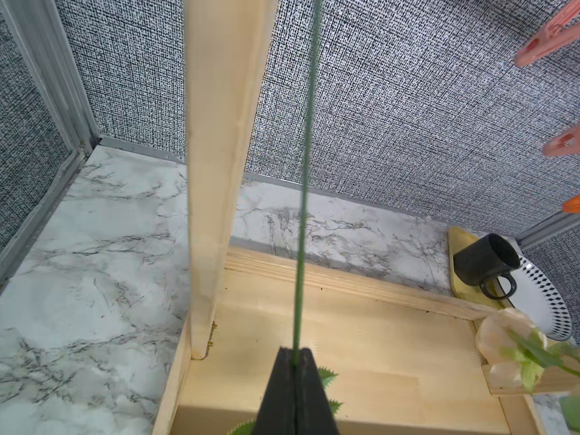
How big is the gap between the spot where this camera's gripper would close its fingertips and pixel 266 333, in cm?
28.8

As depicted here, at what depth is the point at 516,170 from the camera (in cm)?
57.1

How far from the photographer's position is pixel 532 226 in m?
0.72

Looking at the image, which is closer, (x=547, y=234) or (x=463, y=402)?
(x=463, y=402)

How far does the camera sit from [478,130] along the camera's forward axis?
49.6cm

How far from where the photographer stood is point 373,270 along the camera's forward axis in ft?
1.61

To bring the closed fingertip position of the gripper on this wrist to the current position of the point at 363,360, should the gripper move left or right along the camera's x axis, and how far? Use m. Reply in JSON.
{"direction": "right", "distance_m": 0.118}

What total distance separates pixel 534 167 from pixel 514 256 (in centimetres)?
21.3

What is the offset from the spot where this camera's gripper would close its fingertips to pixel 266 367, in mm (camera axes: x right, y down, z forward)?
(-32, 144, 241)

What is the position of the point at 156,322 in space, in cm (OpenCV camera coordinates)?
(-18.1, 13.3, 32.6)

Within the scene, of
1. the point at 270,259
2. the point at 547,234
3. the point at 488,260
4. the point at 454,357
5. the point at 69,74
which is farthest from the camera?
the point at 547,234

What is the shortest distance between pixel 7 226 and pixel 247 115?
498mm

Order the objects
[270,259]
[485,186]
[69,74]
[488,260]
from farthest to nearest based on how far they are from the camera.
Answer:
1. [485,186]
2. [488,260]
3. [69,74]
4. [270,259]

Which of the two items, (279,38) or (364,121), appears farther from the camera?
(364,121)

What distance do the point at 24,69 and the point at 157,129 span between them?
0.593ft

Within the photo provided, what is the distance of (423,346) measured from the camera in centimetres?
43.2

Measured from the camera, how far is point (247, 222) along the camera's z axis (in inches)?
17.88

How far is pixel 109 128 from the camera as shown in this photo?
475 millimetres

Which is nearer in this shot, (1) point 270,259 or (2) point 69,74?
(1) point 270,259

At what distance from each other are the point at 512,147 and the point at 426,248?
0.870 feet

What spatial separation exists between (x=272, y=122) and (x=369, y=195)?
0.30 meters

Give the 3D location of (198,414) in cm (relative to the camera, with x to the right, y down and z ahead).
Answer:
(-10.9, 21.9, 28.4)

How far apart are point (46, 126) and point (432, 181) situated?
2.536 ft

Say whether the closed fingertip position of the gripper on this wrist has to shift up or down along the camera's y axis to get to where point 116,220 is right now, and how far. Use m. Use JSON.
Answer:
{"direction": "up", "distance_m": 0.047}

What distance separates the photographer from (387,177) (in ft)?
1.90

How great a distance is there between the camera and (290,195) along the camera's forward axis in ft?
1.73

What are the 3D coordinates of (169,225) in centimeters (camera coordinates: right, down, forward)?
(-20.0, 1.2, 40.3)
